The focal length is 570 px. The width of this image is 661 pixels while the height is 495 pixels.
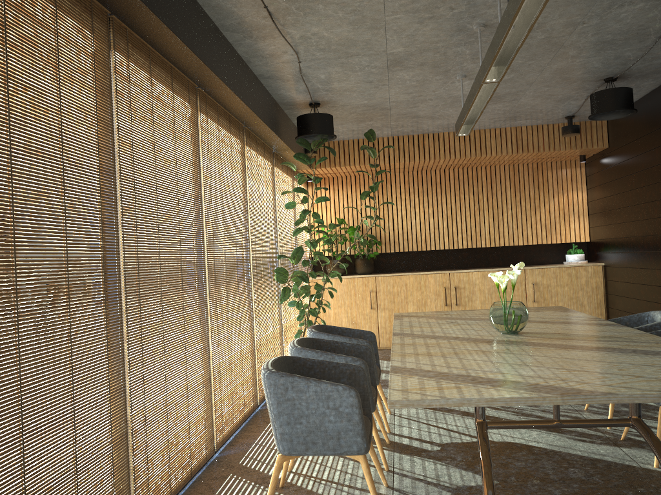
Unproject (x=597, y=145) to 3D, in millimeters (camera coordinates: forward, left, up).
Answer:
(8870, -4136, 1585)

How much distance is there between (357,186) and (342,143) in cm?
128

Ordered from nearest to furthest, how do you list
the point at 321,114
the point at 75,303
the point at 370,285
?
the point at 75,303 < the point at 321,114 < the point at 370,285

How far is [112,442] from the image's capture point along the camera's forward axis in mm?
3080

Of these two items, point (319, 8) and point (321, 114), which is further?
point (321, 114)

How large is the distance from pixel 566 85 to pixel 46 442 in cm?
654

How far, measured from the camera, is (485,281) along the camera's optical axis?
374 inches

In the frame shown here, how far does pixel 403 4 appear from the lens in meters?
4.38

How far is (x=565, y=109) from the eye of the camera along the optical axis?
8006 mm

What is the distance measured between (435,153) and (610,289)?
11.5ft

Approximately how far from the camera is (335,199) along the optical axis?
10.4 m

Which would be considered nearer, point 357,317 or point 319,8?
point 319,8

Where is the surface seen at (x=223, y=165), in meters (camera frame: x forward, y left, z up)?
(5.36, 1.01, 0.76)

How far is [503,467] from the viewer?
13.6 ft

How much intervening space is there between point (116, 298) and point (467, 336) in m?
2.55

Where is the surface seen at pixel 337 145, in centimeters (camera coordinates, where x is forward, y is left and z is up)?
(929, -11, 166)

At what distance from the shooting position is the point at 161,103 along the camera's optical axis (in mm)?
3990

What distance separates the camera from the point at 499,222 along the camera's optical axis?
10081 mm

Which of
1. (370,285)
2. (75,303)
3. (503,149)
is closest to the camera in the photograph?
(75,303)

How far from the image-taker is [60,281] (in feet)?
8.82

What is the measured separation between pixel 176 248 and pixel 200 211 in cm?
62

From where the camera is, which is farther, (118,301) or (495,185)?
(495,185)

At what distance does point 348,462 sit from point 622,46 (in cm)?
467
